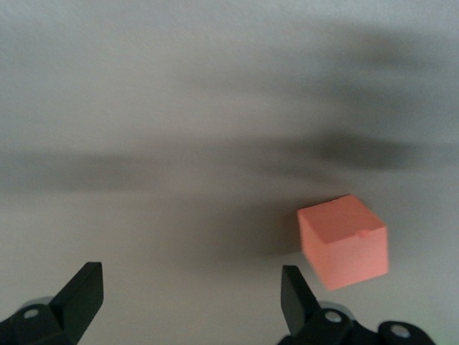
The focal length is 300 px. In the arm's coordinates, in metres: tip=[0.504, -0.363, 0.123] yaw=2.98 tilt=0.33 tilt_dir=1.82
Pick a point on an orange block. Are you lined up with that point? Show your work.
Orange block: at (344, 236)
Where the gripper would land: (181, 182)
Error right in the image ~ 0.137 m
Error up in the image ~ -0.038 m
Image right, in the arm's axes = (cos(yaw), sin(yaw)) = (cos(2.98), sin(2.98)) = (-0.987, 0.161)
Image up, in the arm's axes = (-sin(yaw), cos(yaw)) = (-0.161, -0.987)
Move = error right * image right + error up * image up = 0.137 * (-0.987, 0.161) + (-0.038) * (-0.161, -0.987) = (-0.129, 0.060) m
Target = tip + move = (0.504, -0.363) + (-0.129, 0.060) = (0.375, -0.303) m
Length of the move = sqrt((-0.129)**2 + 0.060**2) = 0.142 m
Lined up (within 0.02 m)? 0.142 >= 0.02, so no
